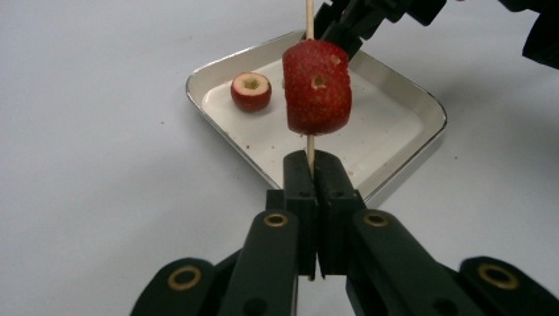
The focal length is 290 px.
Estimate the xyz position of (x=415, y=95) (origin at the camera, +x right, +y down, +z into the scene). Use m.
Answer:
(0.108, -0.050, 0.225)

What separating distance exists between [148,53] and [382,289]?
0.854 ft

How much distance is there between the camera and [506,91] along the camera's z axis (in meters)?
0.266

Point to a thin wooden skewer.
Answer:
(307, 16)

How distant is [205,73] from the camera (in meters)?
0.212

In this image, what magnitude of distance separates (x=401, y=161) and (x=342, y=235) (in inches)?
5.42

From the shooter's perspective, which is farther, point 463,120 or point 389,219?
point 463,120

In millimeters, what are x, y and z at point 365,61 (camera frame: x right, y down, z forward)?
(74, -83, 245)

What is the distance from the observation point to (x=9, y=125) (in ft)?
0.607

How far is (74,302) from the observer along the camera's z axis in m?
0.128

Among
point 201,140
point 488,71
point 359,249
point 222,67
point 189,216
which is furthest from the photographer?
point 488,71

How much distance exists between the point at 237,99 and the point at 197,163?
0.053 metres

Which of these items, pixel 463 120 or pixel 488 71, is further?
pixel 488 71

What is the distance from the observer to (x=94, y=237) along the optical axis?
147 mm

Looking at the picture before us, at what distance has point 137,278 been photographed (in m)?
0.137

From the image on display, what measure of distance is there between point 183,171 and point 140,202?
0.098ft

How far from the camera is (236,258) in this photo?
69mm

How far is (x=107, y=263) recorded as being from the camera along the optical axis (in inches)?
5.49
